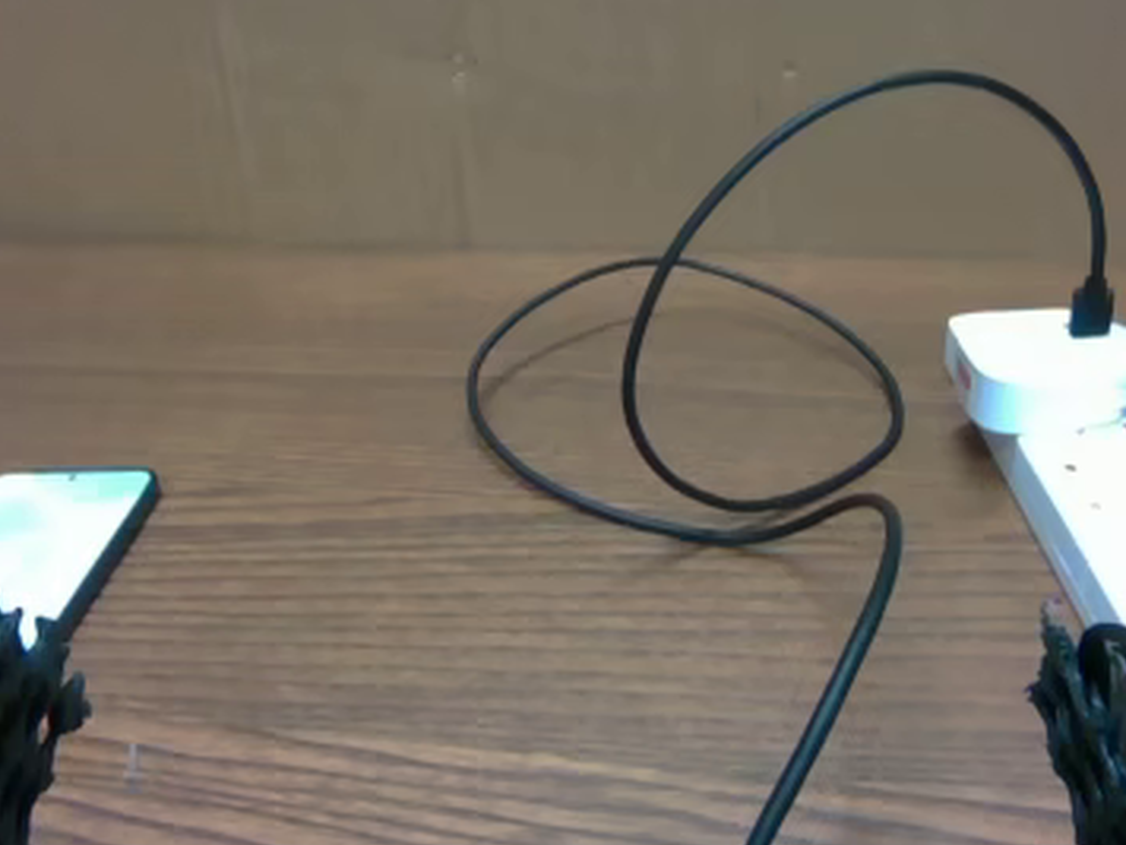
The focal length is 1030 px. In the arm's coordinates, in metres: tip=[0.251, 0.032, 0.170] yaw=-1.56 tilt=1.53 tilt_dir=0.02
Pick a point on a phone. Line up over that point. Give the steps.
Phone: pixel (33, 539)
Where the gripper would land: below the image
Error right in the image: about -0.217 m
Error up in the image: about 0.237 m
Image right, in the arm's axes = (cos(yaw), sin(yaw)) = (cos(-1.56), sin(-1.56)) = (0.011, -1.000)
Image up, in the arm's axes = (-sin(yaw), cos(yaw)) = (1.000, 0.011)
Move = error right * image right + error up * image up = -0.217 * (0.011, -1.000) + 0.237 * (1.000, 0.011) = (0.235, 0.220) m
Goal = tip + move = (0.251, 0.032) + (0.235, 0.220) = (0.486, 0.252) m
Distance to move = sqrt(0.235^2 + 0.220^2) = 0.322 m
Lined up before moving (within 0.02 m)? 0.322 >= 0.02, so no
